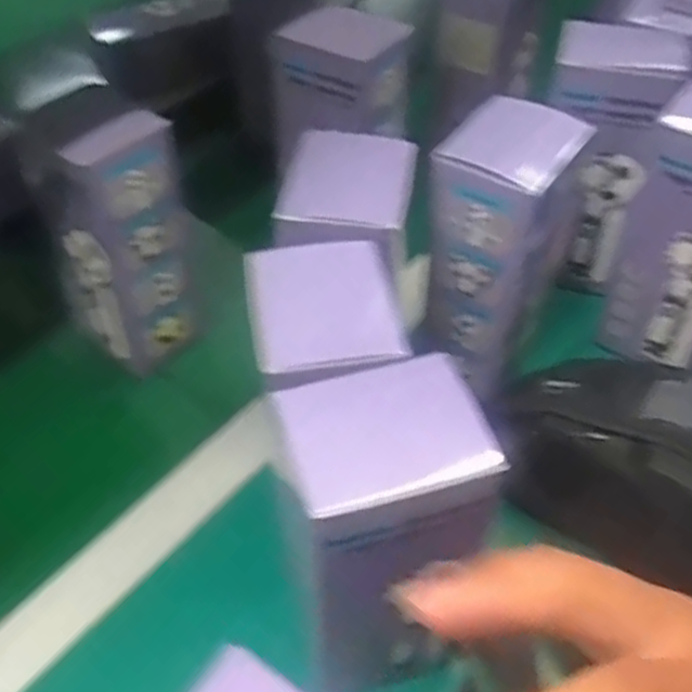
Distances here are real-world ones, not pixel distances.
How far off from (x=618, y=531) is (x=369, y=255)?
0.215 meters

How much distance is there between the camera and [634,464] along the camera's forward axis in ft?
1.518

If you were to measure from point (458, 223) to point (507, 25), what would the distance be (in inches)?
10.60

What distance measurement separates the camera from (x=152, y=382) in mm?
613

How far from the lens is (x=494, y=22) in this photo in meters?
0.655

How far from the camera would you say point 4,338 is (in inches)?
33.83

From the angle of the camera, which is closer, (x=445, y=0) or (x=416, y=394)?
(x=416, y=394)

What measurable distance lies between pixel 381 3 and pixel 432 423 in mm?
522

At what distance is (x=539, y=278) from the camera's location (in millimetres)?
512

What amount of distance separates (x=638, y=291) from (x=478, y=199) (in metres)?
0.173

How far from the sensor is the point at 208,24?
0.735 m

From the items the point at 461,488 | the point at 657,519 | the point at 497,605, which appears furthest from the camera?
the point at 657,519

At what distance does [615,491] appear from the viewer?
467 mm

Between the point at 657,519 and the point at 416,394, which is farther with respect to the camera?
the point at 657,519

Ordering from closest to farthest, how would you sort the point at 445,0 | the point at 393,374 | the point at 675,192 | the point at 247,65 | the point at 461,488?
the point at 461,488, the point at 393,374, the point at 675,192, the point at 445,0, the point at 247,65

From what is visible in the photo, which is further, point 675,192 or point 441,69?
point 441,69

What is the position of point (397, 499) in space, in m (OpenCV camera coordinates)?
(0.020, 0.059, 0.316)

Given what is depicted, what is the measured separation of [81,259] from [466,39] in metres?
0.360

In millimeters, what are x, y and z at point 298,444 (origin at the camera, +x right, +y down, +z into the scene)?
(-19, 39, 329)

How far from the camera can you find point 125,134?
48.7cm

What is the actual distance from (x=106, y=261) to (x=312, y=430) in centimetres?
26.5

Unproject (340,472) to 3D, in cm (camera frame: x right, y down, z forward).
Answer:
(-0.2, 4.9, 32.2)

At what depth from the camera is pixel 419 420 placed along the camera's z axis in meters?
0.338
